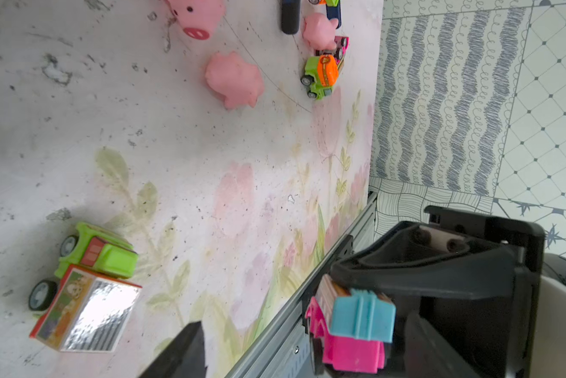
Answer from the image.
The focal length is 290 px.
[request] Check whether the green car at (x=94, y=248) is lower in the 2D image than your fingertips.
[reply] No.
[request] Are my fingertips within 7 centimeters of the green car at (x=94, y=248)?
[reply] No.
